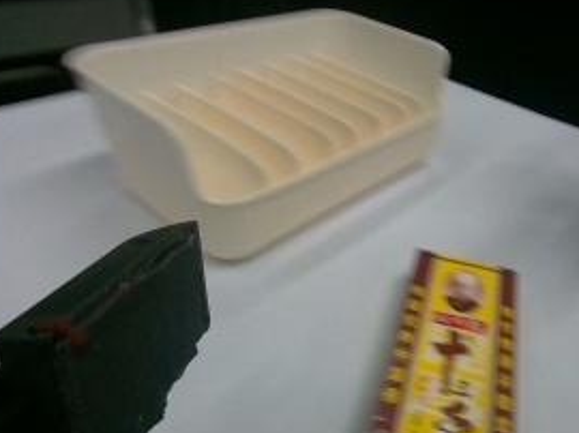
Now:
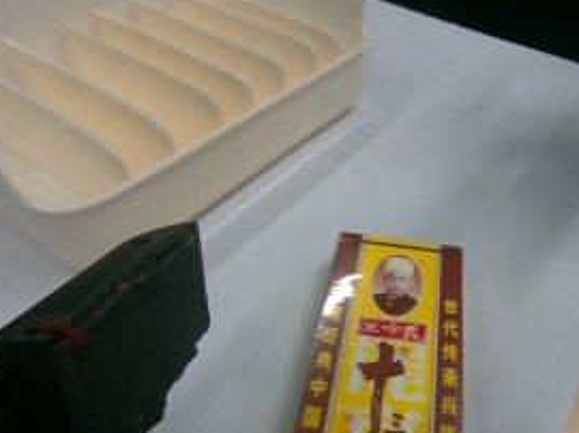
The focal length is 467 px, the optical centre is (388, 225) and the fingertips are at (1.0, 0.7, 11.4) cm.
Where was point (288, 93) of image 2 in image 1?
[383, 138]
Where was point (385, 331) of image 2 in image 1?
[454, 322]
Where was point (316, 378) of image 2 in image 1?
[399, 348]
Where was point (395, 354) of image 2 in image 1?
[462, 339]
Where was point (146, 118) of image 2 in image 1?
[278, 144]
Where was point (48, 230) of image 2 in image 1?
[206, 218]
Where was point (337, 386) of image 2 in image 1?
[416, 356]
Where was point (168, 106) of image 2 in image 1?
[292, 138]
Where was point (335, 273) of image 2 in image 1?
[413, 277]
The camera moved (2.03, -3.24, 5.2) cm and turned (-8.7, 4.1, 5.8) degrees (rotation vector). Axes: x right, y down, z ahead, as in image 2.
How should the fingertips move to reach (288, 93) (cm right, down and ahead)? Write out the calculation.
Match in image 1: (383, 138)
Lens distortion: small
With the camera's turn undone = (383, 138) rotated by (8.7, -4.1, -5.8) degrees = (336, 64)
Shift in x = 336 − 288 = 48 px
Pixels from centre = 336 − 388 = -52 px
Depth = (focal length × move right − pixels from centre × move ahead) ÷ shift = (467 × 2.03 − (-52) × 5.2) ÷ 48 = (948.01 − (-270.4)) ÷ 48 = 1218.41 ÷ 48 = 25.4 cm
Right of the camera = (x − centre x) × depth ÷ focal length = (288 − 388) × 25.4 ÷ 467 = -5.4 cm
Down from the camera = (y − centre y) × depth ÷ focal length = (93 − 225) × 25.4 ÷ 467 = -7.2 cm
Offset = (right, down, depth) − fingertips = (-5.4, -7.2, 25.4) − (1.0, 0.7, 11.4) = (-6.4, -7.9, 14.0) cm
Between the fingers? no
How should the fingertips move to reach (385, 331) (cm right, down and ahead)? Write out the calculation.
Match in image 1: (454, 322)
Lens distortion: small
With the camera's turn undone = (454, 322) rotated by (8.7, -4.1, -5.8) degrees = (425, 244)
Shift in y = 244 − 331 = -87 px
Pixels from centre = 244 − 225 = 19 px
Depth = (focal length × move down − pixels from centre × move ahead) ÷ shift = (467 × (-3.24) − 19 × 5.2) ÷ (-87) = (-1513.08 − 98.8) ÷ (-87) = -1611.88 ÷ (-87) = 18.5 cm
Right of the camera = (x − centre x) × depth ÷ focal length = (385 − 388) × 18.5 ÷ 467 = -0.1 cm
Down from the camera = (y − centre y) × depth ÷ focal length = (331 − 225) × 18.5 ÷ 467 = 4.2 cm
Offset = (right, down, depth) − fingertips = (-0.1, 4.2, 18.5) − (1.0, 0.7, 11.4) = (-1.1, 3.5, 7.1) cm
Between the fingers? no
